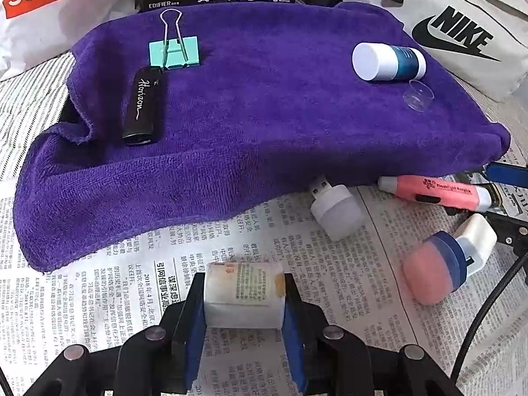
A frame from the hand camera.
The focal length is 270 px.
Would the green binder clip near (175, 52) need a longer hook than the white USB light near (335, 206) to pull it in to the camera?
yes

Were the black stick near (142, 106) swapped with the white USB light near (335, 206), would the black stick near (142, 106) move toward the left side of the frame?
no

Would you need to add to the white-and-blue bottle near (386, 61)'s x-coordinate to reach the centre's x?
no

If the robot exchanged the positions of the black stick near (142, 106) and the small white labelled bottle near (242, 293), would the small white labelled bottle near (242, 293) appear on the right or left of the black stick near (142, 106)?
left

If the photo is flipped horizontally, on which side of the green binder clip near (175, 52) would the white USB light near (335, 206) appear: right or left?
left

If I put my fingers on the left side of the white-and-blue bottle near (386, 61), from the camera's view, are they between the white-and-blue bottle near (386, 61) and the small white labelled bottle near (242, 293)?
yes

